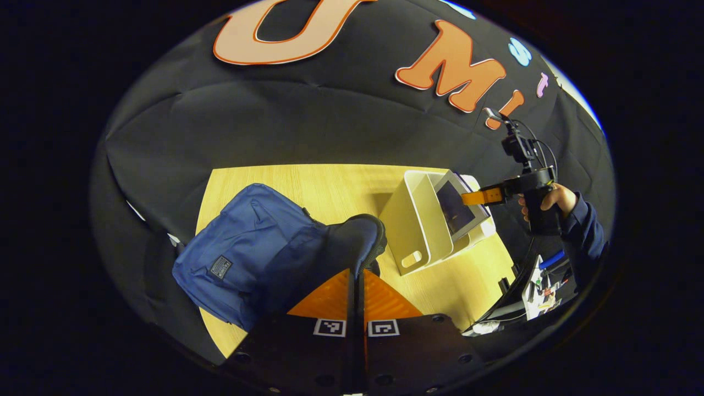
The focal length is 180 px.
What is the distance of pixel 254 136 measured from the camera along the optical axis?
41.1 centimetres

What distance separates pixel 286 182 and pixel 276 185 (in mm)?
38

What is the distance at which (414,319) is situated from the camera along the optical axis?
64 mm

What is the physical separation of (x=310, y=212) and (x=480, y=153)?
94.5 cm

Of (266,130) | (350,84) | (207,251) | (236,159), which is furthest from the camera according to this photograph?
(236,159)

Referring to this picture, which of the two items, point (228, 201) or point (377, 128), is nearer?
point (228, 201)

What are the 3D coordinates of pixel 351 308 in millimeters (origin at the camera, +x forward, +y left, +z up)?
(83, 0, -68)

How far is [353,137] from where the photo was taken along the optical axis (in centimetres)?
51.8

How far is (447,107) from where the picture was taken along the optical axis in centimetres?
43.5

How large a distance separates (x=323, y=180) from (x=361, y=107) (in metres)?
0.299

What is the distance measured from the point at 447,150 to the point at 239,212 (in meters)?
0.822

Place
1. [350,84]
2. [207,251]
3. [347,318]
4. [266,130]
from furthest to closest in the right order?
[266,130] → [350,84] → [207,251] → [347,318]

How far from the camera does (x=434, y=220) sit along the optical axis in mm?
407

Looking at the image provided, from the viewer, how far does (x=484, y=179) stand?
3.348ft

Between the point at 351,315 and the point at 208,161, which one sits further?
the point at 208,161

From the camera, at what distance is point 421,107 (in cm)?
43.1

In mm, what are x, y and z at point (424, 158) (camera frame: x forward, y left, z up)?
(715, -330, 223)

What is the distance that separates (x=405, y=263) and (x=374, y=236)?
1.168 feet

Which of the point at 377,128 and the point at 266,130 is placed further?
the point at 377,128

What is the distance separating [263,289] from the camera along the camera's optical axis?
262 mm

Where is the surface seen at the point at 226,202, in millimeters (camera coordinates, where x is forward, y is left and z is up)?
(423, 362, 2)

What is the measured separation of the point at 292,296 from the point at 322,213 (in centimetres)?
30.0

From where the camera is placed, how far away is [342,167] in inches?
25.47
